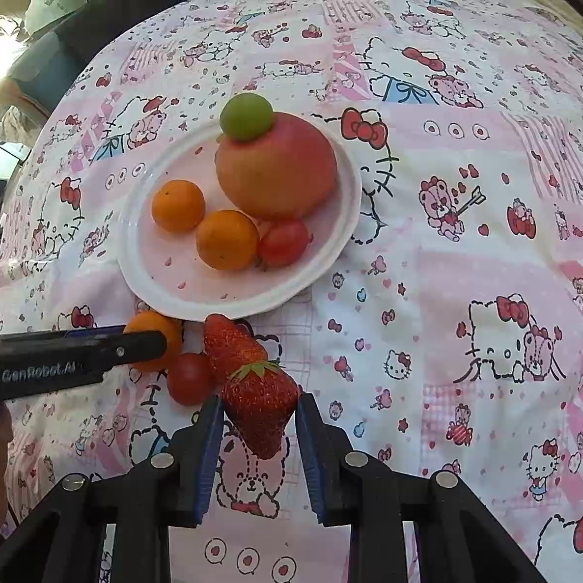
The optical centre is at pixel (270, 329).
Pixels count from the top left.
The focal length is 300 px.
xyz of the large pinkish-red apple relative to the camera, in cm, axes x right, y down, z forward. (1.3, -9.0, 16.3)
